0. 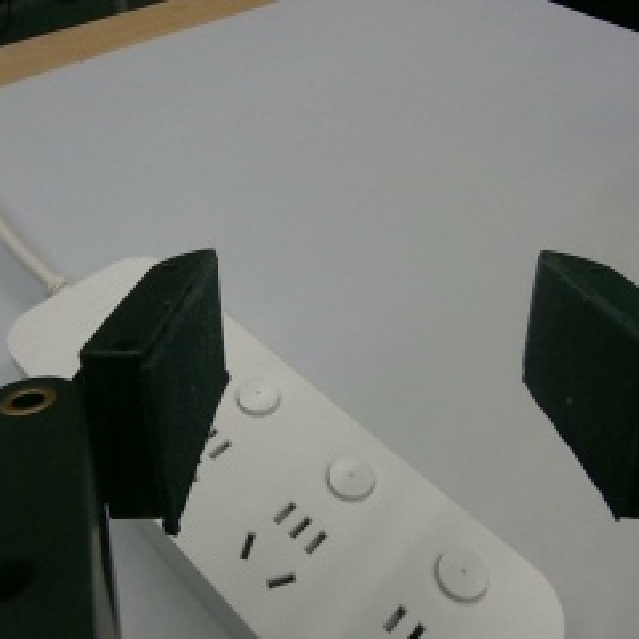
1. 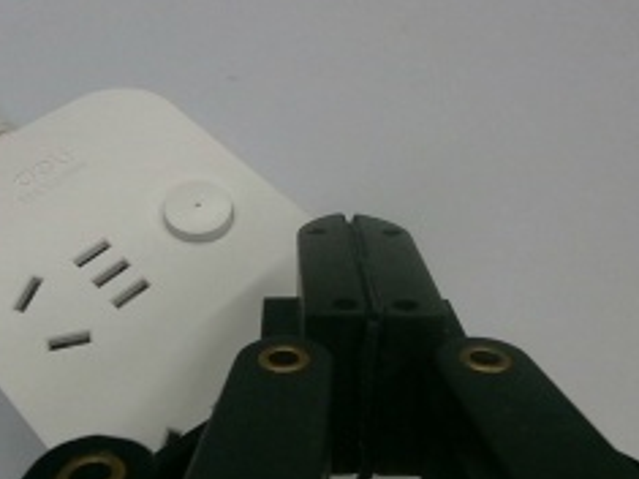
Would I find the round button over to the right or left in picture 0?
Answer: Right
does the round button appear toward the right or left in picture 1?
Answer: Left
